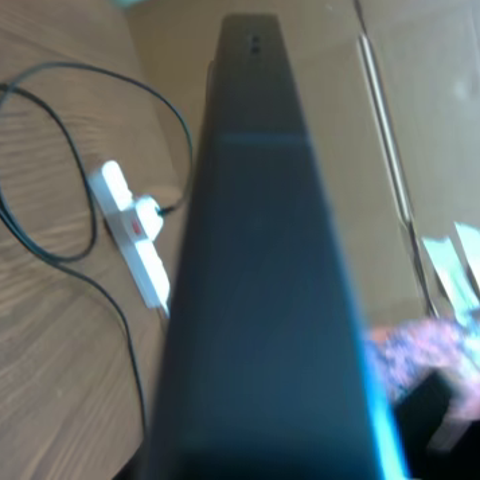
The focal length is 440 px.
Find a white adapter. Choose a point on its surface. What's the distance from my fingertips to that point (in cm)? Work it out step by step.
Where the fingertips would meet: at (210, 393), depth ~ 9.5 cm
White adapter: at (135, 219), depth ~ 54.7 cm
Ahead = object depth - fingertip depth = 54.7 - 9.5 = 45.2 cm
Right of the fingertips ~ -9.9 cm
Down from the fingertips ~ -5.7 cm
Straight-line distance = sqrt(ahead**2 + right**2 + down**2) = sqrt(45.2**2 + (-9.9)**2 + (-5.7)**2) = 46.6 cm
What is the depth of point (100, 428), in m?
0.430
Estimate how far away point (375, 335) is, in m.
0.982
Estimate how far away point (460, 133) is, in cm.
85.5
